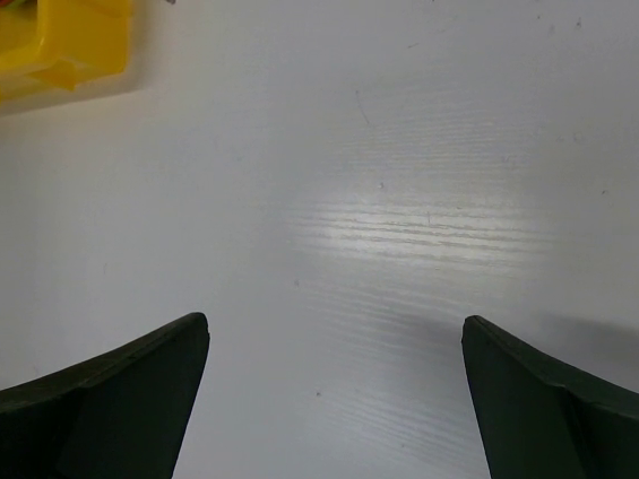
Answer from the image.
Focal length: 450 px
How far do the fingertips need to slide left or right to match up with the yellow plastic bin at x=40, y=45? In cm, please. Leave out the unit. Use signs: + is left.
18.7
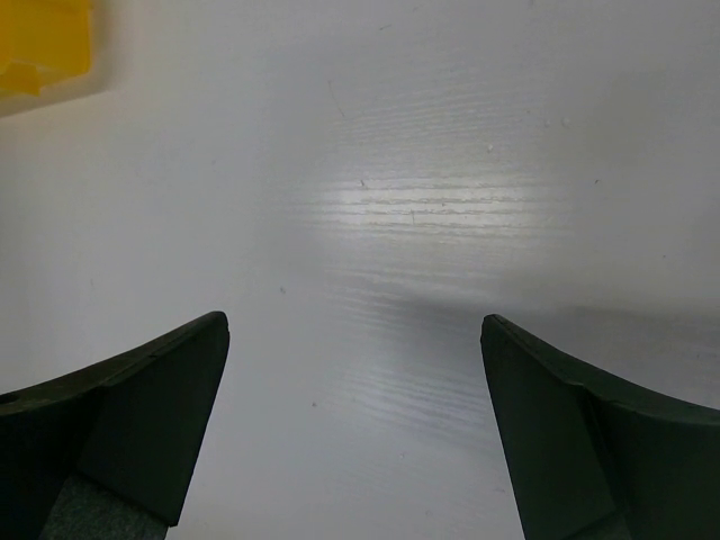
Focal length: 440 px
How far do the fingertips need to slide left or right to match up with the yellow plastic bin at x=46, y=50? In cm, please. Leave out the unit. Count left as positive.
19.8
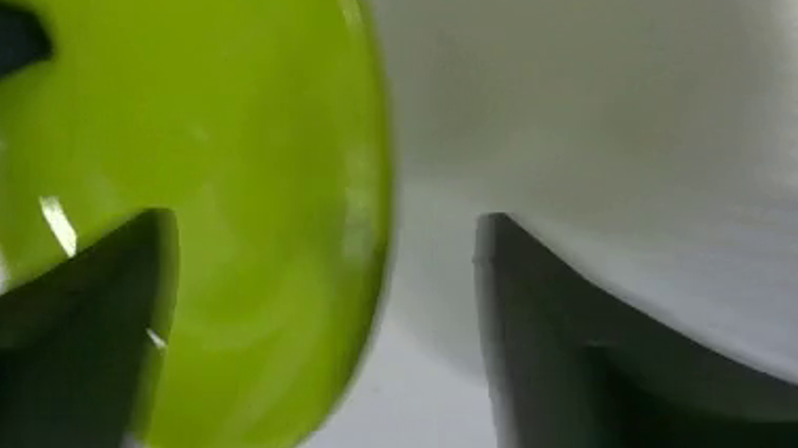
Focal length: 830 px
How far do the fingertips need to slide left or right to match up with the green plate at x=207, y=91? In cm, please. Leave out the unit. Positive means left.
2.9
